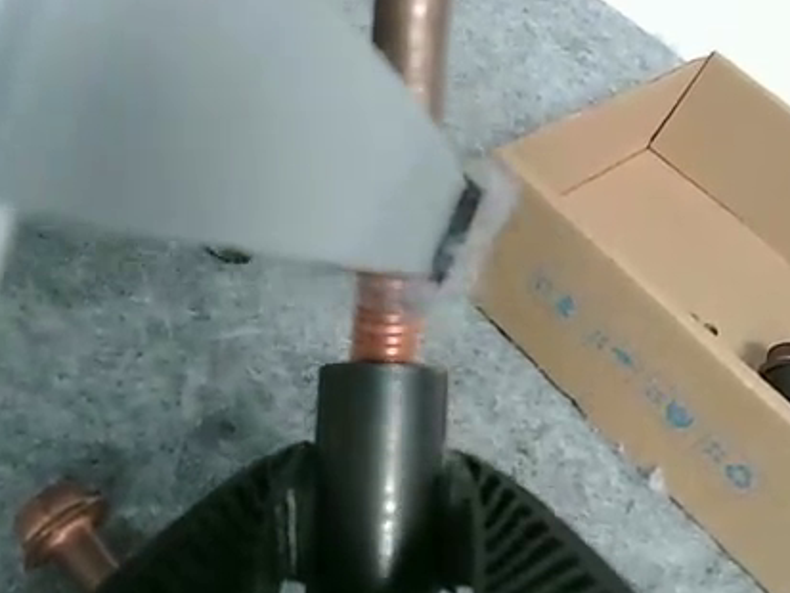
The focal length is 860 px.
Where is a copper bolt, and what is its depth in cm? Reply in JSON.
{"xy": [60, 521], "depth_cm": 17.7}
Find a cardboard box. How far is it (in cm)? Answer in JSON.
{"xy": [693, 230], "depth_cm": 34.4}
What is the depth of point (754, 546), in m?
0.238
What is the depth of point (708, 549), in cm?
24.4
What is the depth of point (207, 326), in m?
0.235
